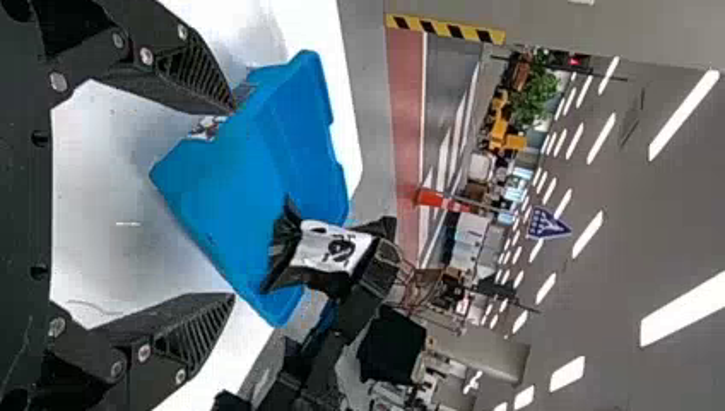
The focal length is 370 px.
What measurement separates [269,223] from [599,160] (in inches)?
285.83

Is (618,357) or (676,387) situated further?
(618,357)

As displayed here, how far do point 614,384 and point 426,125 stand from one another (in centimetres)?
337.9

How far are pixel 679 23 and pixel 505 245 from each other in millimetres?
8156

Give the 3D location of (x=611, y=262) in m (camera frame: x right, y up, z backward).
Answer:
(3.125, -0.740, -4.619)

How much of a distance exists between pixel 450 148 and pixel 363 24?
4.412 meters

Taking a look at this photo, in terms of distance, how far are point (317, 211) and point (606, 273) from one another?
519.9 centimetres

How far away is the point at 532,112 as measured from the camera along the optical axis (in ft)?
30.889

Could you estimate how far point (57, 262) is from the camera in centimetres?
29.1

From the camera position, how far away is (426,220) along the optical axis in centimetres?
637.6

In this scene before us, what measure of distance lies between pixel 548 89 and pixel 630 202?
5.567m

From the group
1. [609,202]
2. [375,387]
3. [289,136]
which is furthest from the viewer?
[375,387]

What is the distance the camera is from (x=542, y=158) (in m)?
9.387

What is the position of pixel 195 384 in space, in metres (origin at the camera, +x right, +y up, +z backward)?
(-0.228, -0.246, -0.501)

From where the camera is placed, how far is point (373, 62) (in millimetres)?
2702

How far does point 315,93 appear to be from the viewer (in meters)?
0.447

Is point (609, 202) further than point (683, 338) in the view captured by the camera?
Yes

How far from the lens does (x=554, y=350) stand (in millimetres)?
5576

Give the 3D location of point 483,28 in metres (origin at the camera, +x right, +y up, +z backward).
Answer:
(0.758, 1.111, -2.324)

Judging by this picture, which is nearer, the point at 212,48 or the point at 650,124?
the point at 212,48

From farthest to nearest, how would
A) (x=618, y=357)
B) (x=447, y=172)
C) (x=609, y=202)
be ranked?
(x=447, y=172), (x=609, y=202), (x=618, y=357)

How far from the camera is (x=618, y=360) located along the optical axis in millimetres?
3727

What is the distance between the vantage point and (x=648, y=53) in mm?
2030
